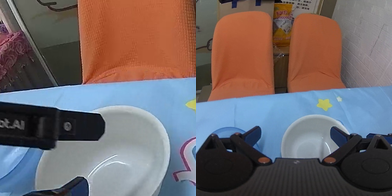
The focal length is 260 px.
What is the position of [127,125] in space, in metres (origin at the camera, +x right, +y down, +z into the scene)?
(0.025, 0.024, 0.226)

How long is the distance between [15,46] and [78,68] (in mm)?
447

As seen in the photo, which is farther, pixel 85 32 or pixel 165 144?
pixel 85 32

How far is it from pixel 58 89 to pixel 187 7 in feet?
1.309

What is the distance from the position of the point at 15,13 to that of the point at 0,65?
0.366 meters

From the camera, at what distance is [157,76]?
2.280 ft

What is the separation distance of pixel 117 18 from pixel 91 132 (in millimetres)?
632

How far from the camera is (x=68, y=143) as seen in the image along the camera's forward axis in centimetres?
23.4

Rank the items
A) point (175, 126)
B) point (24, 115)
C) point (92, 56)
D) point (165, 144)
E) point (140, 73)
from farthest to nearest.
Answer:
point (92, 56), point (140, 73), point (175, 126), point (165, 144), point (24, 115)

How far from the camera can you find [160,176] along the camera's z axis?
0.538 ft

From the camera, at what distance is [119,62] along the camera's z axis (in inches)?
31.37

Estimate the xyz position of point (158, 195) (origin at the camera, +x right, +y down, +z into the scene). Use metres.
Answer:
(0.047, 0.079, 0.196)

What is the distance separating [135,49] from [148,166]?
22.23 inches

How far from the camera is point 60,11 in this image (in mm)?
1458

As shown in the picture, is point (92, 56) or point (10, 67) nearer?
point (92, 56)

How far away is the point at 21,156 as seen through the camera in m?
0.308

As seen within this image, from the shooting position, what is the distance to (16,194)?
26.6 centimetres

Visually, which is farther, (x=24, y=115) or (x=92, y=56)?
(x=92, y=56)

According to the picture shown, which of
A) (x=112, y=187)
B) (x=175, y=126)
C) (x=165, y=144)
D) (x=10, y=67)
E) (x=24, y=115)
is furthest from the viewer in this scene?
(x=10, y=67)

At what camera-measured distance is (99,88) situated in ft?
1.126

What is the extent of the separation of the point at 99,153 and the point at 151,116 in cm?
7.0

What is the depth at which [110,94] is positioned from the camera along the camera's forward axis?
0.324 metres

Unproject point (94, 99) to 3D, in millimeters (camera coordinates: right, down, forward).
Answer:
(-5, 2, 330)
